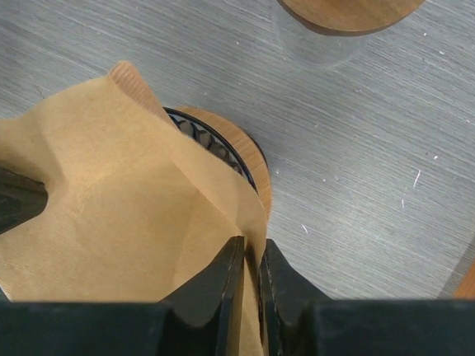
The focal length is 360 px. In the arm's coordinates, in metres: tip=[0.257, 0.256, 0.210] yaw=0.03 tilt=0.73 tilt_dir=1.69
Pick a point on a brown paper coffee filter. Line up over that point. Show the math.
Brown paper coffee filter: pixel (150, 203)
Going straight down, the gripper lands at: (249, 245)
Error right in the picture ≈ -0.038 m
Error up in the picture ≈ 0.018 m
Picture right, in the arm's axes = (cos(yaw), sin(yaw)) = (cos(0.03), sin(0.03)) = (1.000, 0.030)
Picture up, in the arm's axes = (-sin(yaw), cos(yaw)) = (-0.030, 1.000)
Move = error right × picture right + error up × picture up = -0.038 × (1.000, 0.030) + 0.018 × (-0.030, 1.000) = (-0.039, 0.017) m
Target = tip + move = (0.257, 0.256) + (-0.039, 0.017) = (0.218, 0.273) m
Distance to move = √((-0.039)² + 0.017²) = 0.043 m
Already lined up (within 0.02 m)? 0.043 ≥ 0.02, so no
